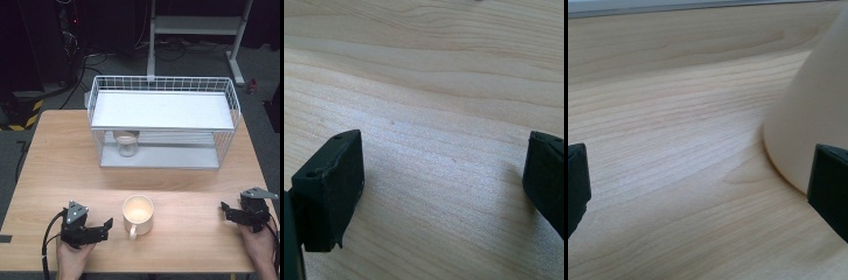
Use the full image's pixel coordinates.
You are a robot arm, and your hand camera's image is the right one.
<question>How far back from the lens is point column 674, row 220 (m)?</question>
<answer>Looks like 0.131m.</answer>
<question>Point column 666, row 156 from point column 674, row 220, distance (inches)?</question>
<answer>Approximately 1.5in.</answer>
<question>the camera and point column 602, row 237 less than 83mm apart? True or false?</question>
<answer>False</answer>
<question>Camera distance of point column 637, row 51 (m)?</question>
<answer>0.200m or so.</answer>
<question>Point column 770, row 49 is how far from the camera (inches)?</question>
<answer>9.9in from the camera.</answer>
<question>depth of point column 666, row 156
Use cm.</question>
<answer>15.2cm, roughly.</answer>
